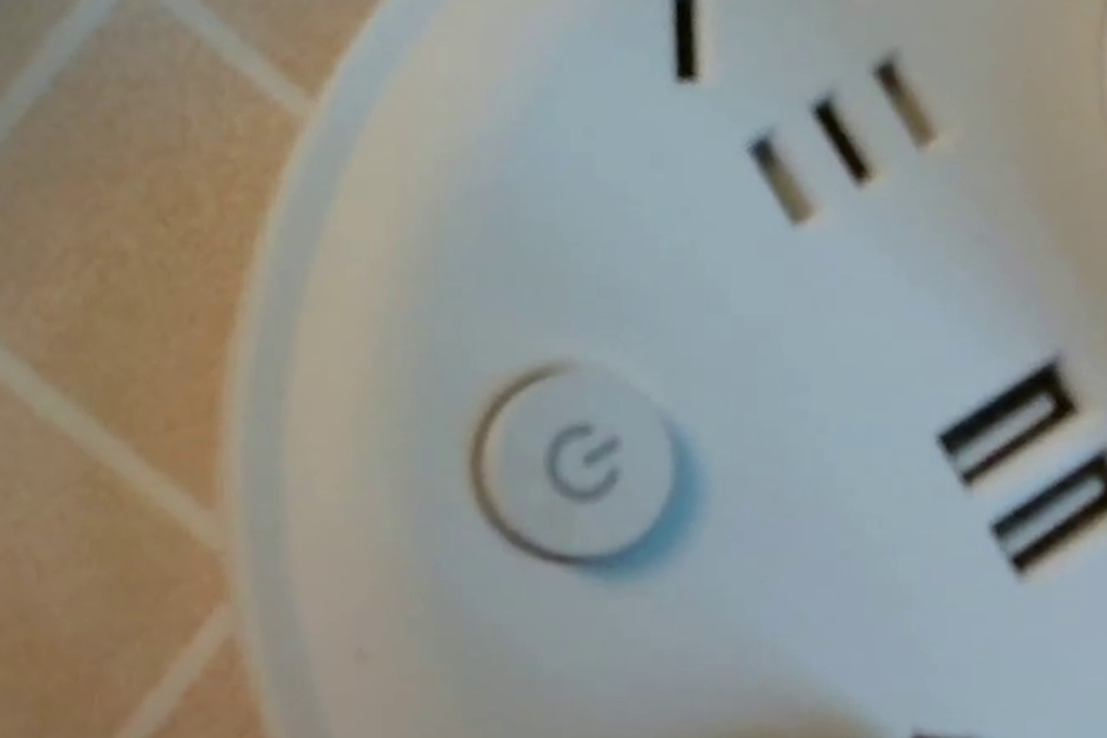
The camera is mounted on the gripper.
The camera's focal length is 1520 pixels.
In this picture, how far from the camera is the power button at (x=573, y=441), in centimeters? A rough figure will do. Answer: Close to 11 centimeters.
